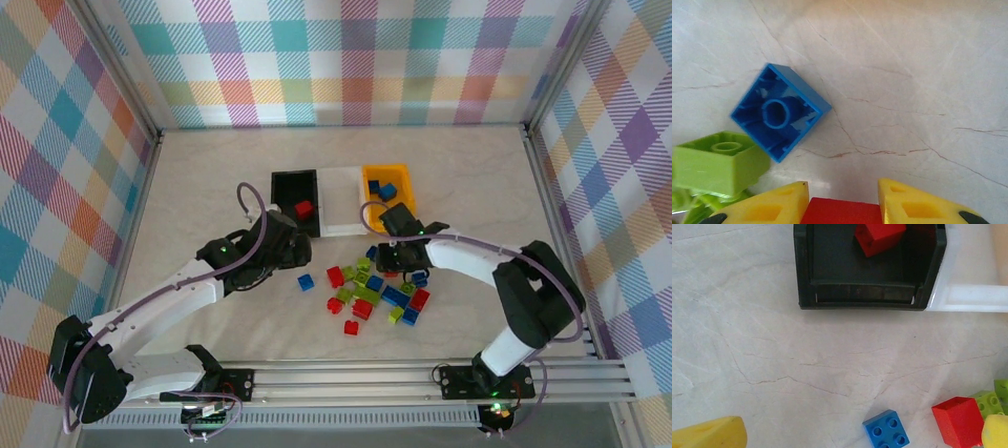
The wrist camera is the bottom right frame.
Relative to the claw's center line in the wrist camera, how far up or down is the loose blue lego seen at (886, 433)?
a) up 9.6 cm
b) down 9.6 cm
Answer: b)
gripper pushed 4 cm where it points... still short of the loose blue lego seen at (886, 433)?
a) Yes
b) No
Answer: a)
State the lateral offset of the loose blue lego seen at (886, 433) with respect to the gripper tips.
a) right 2.2 cm
b) left 2.2 cm
Answer: a)
